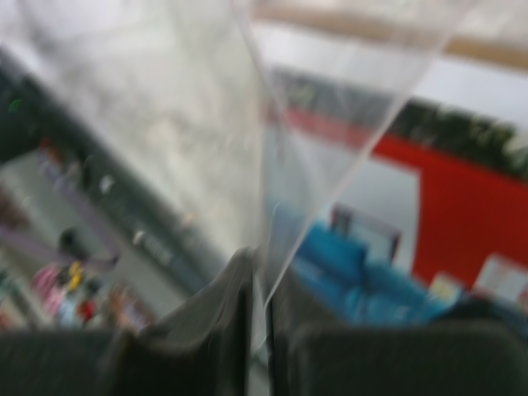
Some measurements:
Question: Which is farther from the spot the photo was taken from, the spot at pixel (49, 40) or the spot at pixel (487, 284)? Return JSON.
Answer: {"estimate": "spot at pixel (49, 40)"}

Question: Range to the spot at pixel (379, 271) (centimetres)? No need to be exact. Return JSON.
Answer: {"estimate_cm": 16}

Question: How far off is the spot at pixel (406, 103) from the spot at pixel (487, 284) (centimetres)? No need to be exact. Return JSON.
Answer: {"estimate_cm": 7}

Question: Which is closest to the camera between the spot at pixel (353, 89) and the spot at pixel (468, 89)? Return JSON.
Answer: {"estimate": "spot at pixel (468, 89)"}

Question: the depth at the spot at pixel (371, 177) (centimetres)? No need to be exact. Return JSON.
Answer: {"estimate_cm": 14}

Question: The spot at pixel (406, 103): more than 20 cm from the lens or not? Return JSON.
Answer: {"estimate": false}

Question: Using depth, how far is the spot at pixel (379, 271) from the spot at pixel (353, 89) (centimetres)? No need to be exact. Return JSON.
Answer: {"estimate_cm": 8}

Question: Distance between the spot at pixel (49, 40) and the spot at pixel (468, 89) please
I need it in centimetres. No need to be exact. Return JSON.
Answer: {"estimate_cm": 31}

